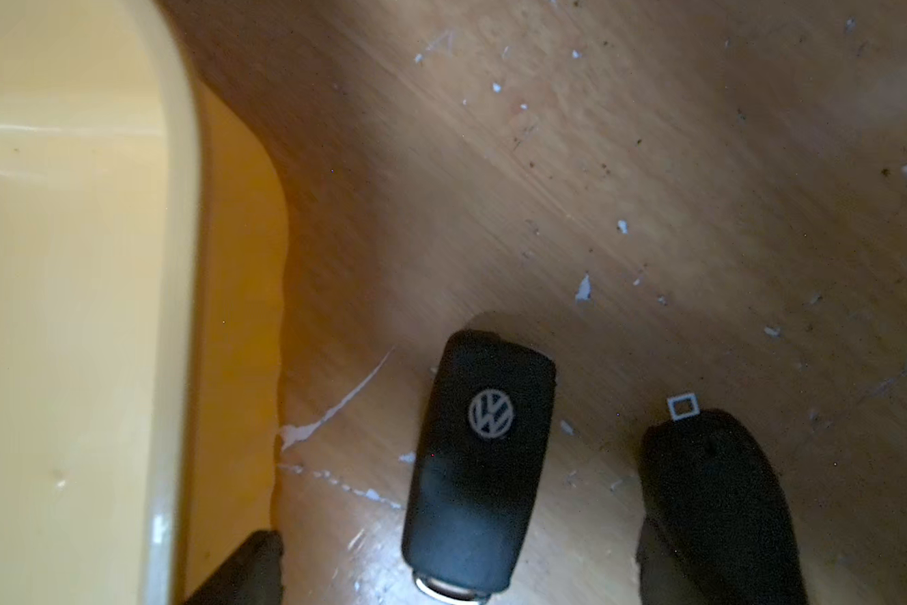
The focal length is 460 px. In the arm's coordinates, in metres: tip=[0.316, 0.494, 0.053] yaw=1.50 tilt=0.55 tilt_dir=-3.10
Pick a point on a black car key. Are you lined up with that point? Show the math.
Black car key: at (485, 451)
Going straight down, the gripper lands at: (458, 506)
Error right in the picture ≈ 0.008 m
Error up in the picture ≈ 0.014 m
Picture right, in the arm's axes = (cos(yaw), sin(yaw)) = (cos(1.50), sin(1.50)) = (0.071, 0.997)
Picture up, in the arm's axes = (-sin(yaw), cos(yaw)) = (-0.997, 0.071)
Move = error right × picture right + error up × picture up = 0.008 × (0.071, 0.997) + 0.014 × (-0.997, 0.071) = (-0.013, 0.009) m
Goal = tip + move = (0.316, 0.494) + (-0.013, 0.009) = (0.303, 0.503) m
Length of the move = √((-0.013)² + 0.009²) = 0.016 m
Lined up (within 0.02 m)? 0.016 < 0.02, so yes
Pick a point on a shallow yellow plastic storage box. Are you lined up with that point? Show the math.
Shallow yellow plastic storage box: at (178, 168)
Going straight down, the gripper lands at: (458, 506)
Error right in the picture ≈ -0.047 m
Error up in the picture ≈ 0.069 m
Picture right, in the arm's axes = (cos(yaw), sin(yaw)) = (cos(1.50), sin(1.50)) = (0.071, 0.997)
Picture up, in the arm's axes = (-sin(yaw), cos(yaw)) = (-0.997, 0.071)
Move = error right × picture right + error up × picture up = -0.047 × (0.071, 0.997) + 0.069 × (-0.997, 0.071) = (-0.072, -0.042) m
Goal = tip + move = (0.316, 0.494) + (-0.072, -0.042) = (0.244, 0.452) m
Length of the move = √((-0.072)² + (-0.042)²) = 0.083 m
Lined up (within 0.02 m)? 0.083 ≥ 0.02, so no
